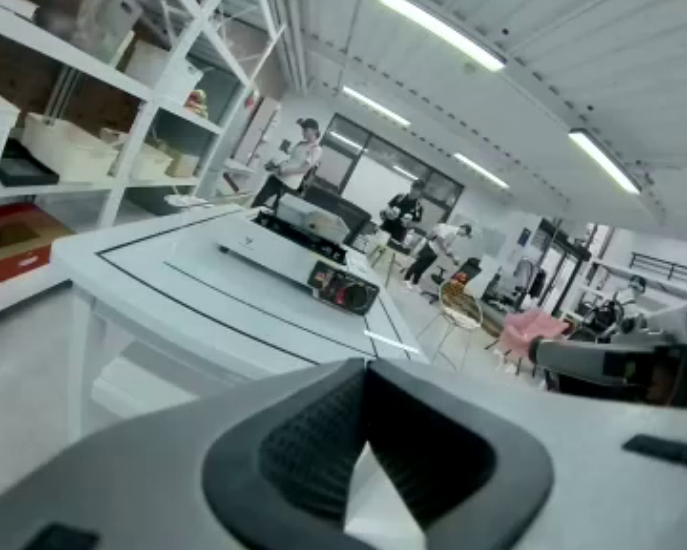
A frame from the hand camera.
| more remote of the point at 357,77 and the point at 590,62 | the point at 357,77 |
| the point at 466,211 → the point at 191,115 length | 437 cm |
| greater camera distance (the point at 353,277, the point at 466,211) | the point at 466,211 |
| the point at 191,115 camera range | 139 cm |
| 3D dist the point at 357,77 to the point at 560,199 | 402 cm |
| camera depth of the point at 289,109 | 429 cm |
